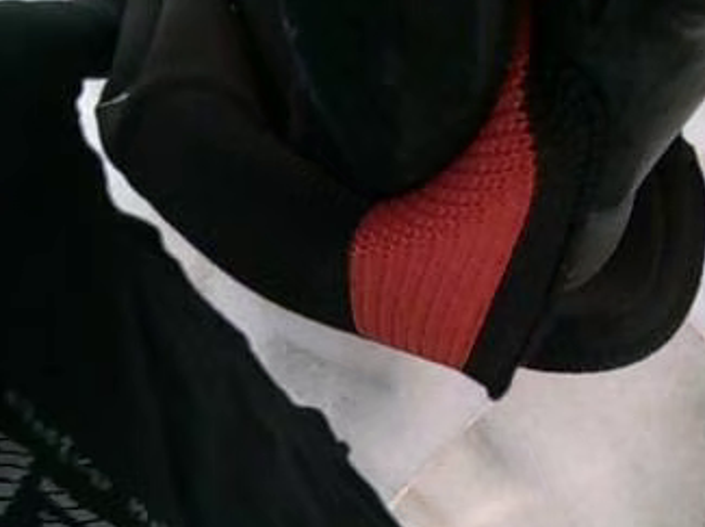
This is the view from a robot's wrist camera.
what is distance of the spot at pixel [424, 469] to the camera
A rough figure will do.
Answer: 79 cm.
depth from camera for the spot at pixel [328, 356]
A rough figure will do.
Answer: 75 cm.
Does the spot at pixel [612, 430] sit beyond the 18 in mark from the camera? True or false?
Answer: True.
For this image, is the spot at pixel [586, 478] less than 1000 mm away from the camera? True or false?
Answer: True.
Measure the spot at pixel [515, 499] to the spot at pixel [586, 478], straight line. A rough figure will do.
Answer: 7 cm.
